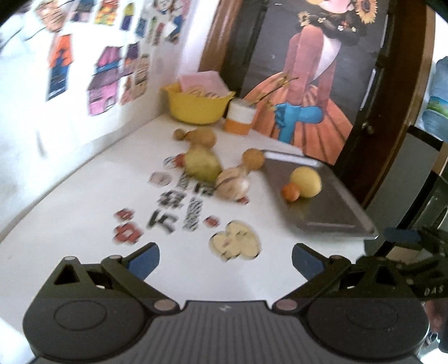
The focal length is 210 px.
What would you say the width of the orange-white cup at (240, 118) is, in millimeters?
78 millimeters or so.

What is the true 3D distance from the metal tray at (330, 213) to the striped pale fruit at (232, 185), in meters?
Roughly 0.209 meters in a straight line.

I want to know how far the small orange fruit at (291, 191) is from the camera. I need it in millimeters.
351 millimeters.

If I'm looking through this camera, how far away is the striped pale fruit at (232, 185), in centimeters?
About 29.3 centimeters from the camera.

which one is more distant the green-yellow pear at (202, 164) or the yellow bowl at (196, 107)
Probably the yellow bowl.

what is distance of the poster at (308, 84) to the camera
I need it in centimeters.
It's roughly 80.8 centimeters from the lens.

